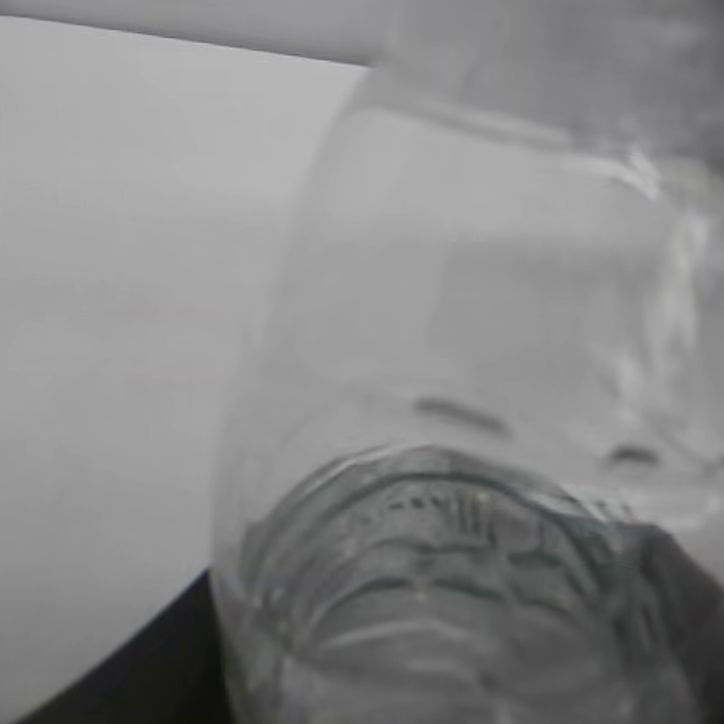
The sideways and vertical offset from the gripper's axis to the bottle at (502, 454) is 18 millimetres to the right and 42 millimetres down.
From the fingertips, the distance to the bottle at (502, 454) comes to 129 millimetres.
